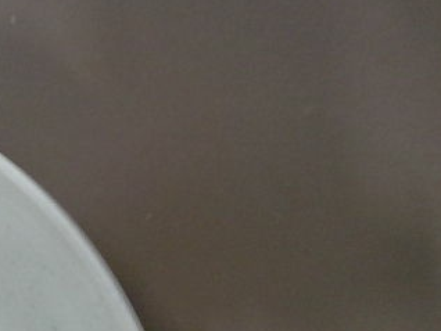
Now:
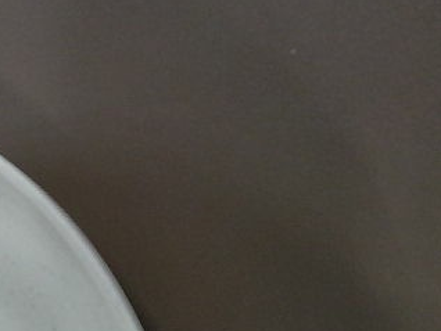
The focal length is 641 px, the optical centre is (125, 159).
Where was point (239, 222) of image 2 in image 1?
out of view
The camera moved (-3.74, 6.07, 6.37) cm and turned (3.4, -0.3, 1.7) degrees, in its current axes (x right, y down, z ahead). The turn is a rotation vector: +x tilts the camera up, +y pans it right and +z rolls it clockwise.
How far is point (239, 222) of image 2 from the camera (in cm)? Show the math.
Same point in image 1: out of view, so can't triangulate
Depth: about 16.6 cm
